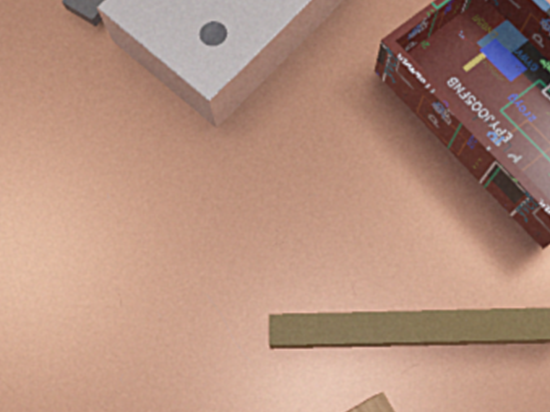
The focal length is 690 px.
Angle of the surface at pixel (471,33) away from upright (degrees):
90
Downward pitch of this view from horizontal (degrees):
72
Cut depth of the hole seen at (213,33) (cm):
1.5
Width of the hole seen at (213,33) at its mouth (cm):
1.5
